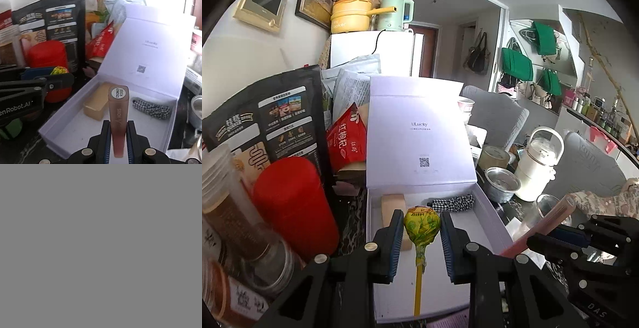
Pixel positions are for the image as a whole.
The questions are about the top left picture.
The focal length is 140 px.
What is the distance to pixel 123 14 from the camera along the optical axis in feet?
1.591

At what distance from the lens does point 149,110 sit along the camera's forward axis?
0.314 m

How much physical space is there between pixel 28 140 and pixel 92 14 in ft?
1.825

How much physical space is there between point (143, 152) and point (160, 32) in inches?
14.94

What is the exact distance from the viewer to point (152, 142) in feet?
0.856

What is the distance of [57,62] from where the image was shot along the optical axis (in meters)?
0.318

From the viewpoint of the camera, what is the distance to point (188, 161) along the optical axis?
0.176ft

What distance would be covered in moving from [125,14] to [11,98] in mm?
500

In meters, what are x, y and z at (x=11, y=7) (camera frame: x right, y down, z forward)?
(-0.298, -0.242, 0.337)

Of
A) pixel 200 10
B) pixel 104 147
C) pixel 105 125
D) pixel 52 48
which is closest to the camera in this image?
pixel 104 147

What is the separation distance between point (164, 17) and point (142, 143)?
0.396 metres

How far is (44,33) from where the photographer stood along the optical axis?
37.1 centimetres

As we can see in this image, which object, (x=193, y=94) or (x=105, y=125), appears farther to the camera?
(x=193, y=94)

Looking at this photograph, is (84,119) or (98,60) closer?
(84,119)

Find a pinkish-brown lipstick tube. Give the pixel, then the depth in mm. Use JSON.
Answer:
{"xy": [119, 111], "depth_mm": 90}

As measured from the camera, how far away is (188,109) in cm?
33.1

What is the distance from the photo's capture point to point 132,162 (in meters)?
0.066

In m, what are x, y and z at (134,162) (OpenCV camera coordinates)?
(0.017, 0.044, 0.065)
